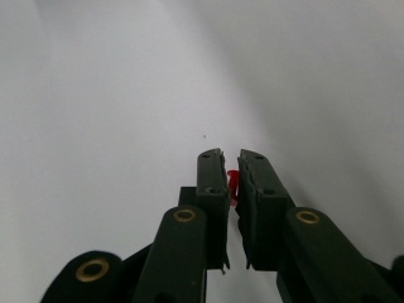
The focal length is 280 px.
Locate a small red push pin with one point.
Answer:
(234, 181)

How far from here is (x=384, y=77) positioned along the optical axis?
5.18 inches

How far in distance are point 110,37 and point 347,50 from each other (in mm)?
134

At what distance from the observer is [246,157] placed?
9.6cm

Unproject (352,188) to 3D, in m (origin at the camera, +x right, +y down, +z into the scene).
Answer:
(0.065, 0.016, 0.118)

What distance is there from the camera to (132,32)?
0.164 metres

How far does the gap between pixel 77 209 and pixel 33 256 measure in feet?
0.097

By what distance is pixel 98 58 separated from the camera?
0.531ft

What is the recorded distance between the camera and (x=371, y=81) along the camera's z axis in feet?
0.433

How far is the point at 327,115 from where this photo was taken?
0.130m

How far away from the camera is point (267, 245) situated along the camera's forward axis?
7.5 cm

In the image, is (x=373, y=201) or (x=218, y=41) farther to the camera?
(x=218, y=41)

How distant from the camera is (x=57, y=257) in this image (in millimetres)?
129

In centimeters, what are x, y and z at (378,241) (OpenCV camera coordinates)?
(7.1, 3.7, 11.0)

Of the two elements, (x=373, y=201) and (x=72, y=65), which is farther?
(x=72, y=65)

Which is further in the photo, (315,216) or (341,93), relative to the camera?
(341,93)

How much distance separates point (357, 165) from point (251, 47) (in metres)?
0.080

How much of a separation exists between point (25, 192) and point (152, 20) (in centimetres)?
12.0
